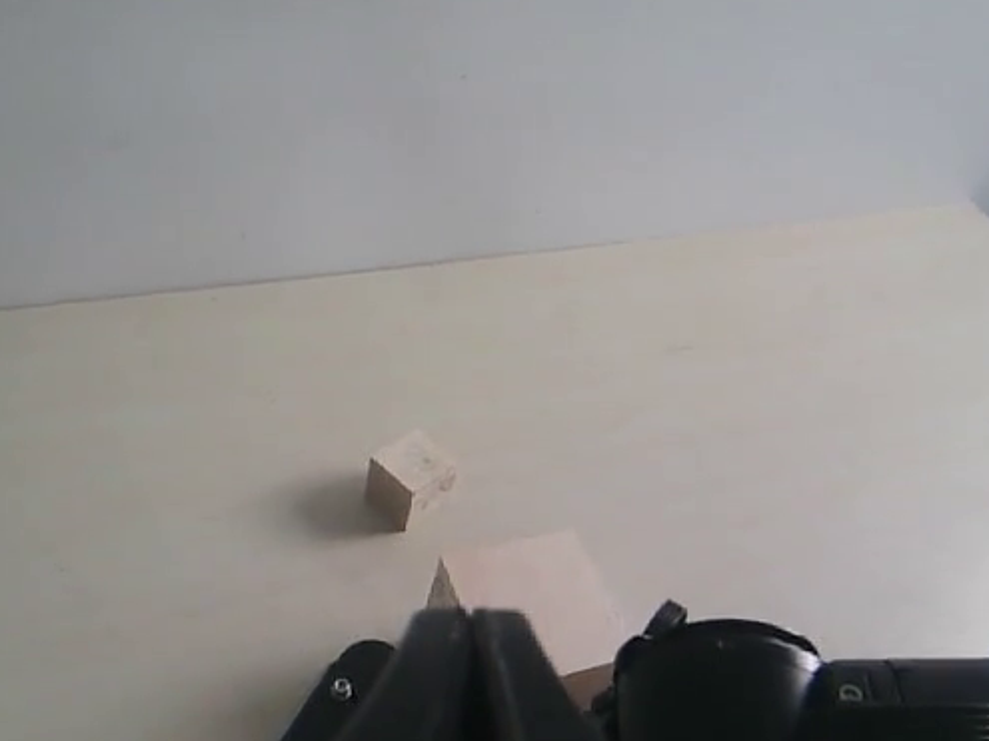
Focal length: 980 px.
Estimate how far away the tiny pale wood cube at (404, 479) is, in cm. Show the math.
True size ≈ 5.4 cm
Endpoints: (376, 508), (437, 447)
Apparent size = √((437 - 376)² + (508 - 447)²) = 86 px
Distance from the camera = focal length × true size / apparent size = 980 × 5.4 / 86 = 61.5 cm
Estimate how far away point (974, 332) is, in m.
0.89
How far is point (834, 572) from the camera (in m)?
0.66
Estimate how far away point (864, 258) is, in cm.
94.9
